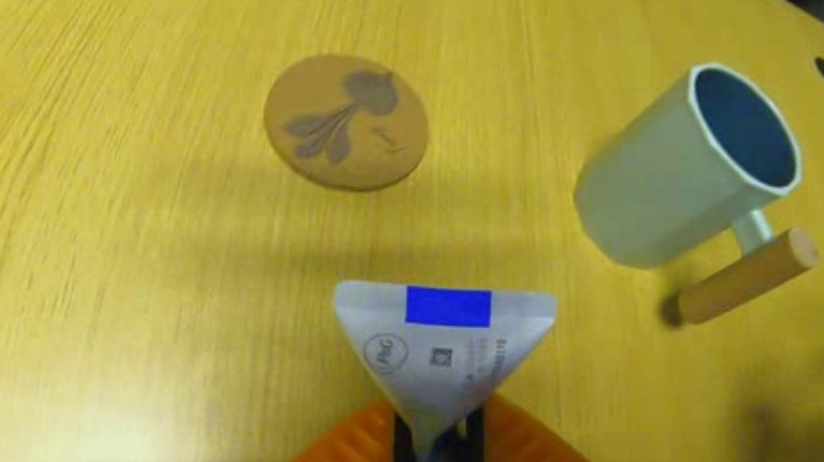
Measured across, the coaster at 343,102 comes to 8.2 centimeters.
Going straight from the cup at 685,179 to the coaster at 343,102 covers 16.8 centimeters.
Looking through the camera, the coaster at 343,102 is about 28.2 centimeters away.
